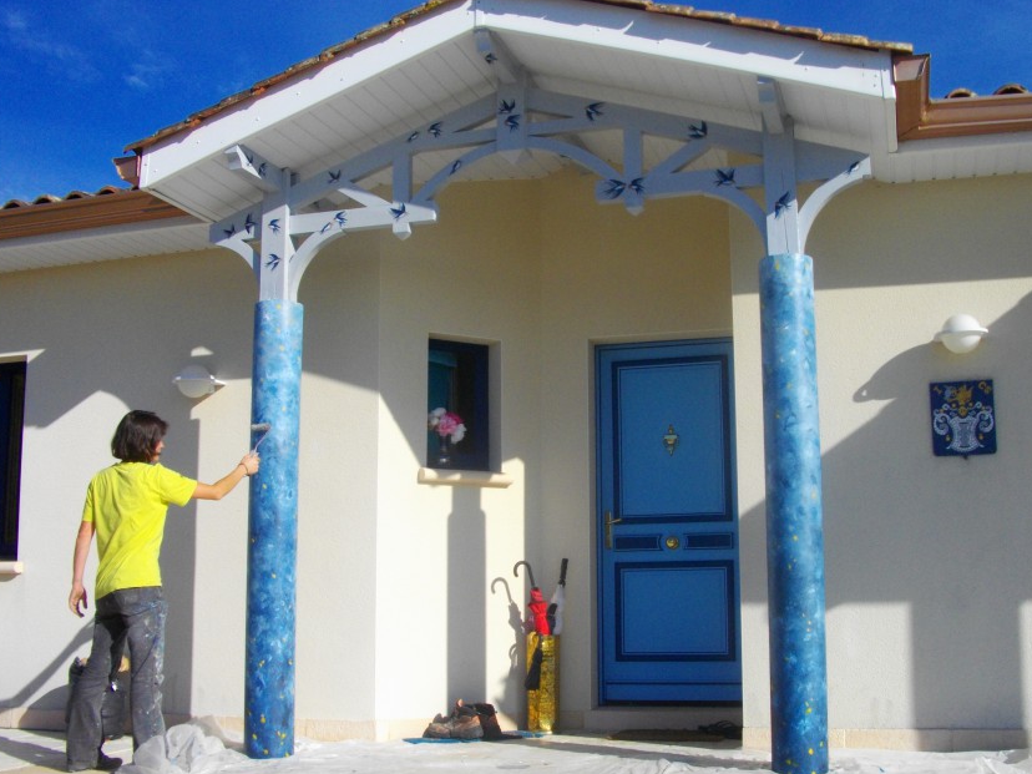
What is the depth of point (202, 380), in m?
7.328
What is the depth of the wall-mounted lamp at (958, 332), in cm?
601.2
